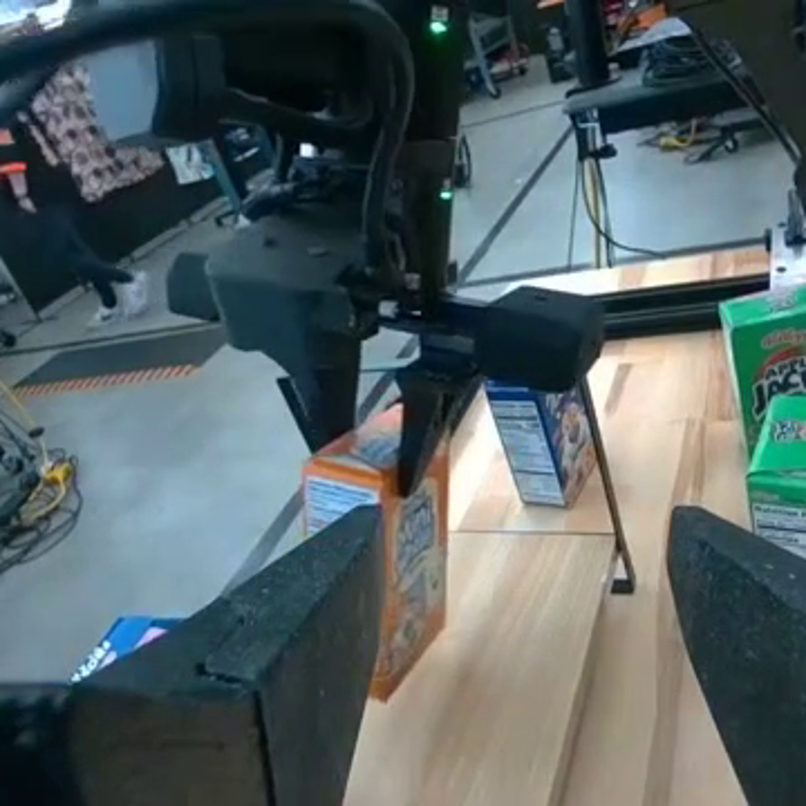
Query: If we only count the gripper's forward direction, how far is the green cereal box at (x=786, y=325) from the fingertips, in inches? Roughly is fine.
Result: Around 14 in.
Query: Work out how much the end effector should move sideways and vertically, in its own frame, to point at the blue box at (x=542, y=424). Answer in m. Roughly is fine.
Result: Right 0.04 m, down 0.13 m.
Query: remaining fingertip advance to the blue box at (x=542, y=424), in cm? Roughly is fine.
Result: Around 38 cm.
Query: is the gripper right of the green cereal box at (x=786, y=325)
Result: No.
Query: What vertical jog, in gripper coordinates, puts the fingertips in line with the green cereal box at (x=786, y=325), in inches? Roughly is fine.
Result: Down 2 in.
